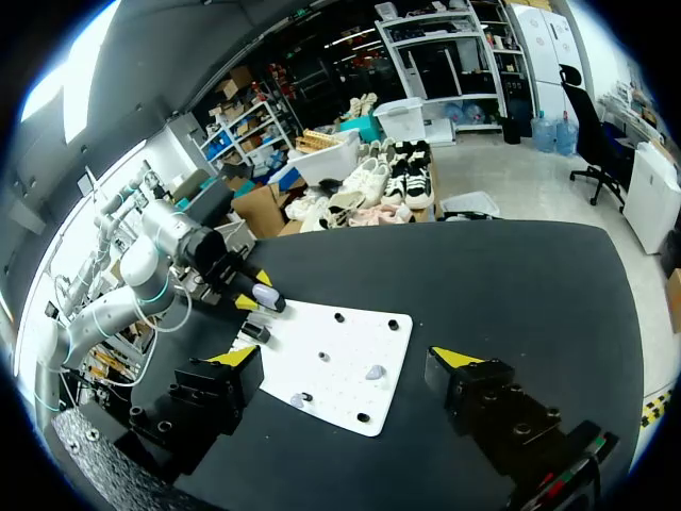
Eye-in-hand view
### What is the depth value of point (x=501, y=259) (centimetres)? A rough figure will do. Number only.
28

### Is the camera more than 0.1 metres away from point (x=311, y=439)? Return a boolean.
True

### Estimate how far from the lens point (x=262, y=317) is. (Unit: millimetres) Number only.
383

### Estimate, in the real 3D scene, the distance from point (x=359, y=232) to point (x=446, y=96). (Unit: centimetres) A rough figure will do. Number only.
274

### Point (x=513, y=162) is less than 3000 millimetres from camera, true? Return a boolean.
True

